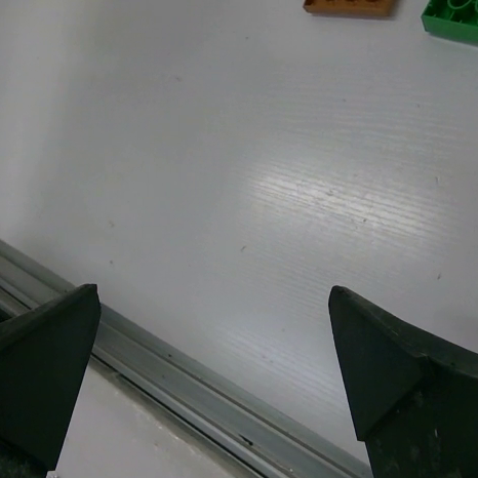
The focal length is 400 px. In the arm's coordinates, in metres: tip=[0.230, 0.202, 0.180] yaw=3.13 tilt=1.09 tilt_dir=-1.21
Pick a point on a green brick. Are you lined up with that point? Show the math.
Green brick: pixel (471, 21)
Going straight down, the gripper lands at: (353, 290)
Error right in the picture ≈ 0.081 m
Error up in the picture ≈ 0.161 m
Picture right, in the arm's axes = (cos(yaw), sin(yaw)) = (cos(3.13), sin(3.13)) = (-1.000, 0.012)
Picture up, in the arm's axes = (-sin(yaw), cos(yaw)) = (-0.012, -1.000)
Move = error right × picture right + error up × picture up = 0.081 × (-1.000, 0.012) + 0.161 × (-0.012, -1.000) = (-0.083, -0.160) m
Target = tip + move = (0.230, 0.202) + (-0.083, -0.160) = (0.147, 0.042) m
Distance to move = √((-0.083)² + (-0.160)²) = 0.180 m
Lined up (within 0.02 m)? 0.180 ≥ 0.02, so no
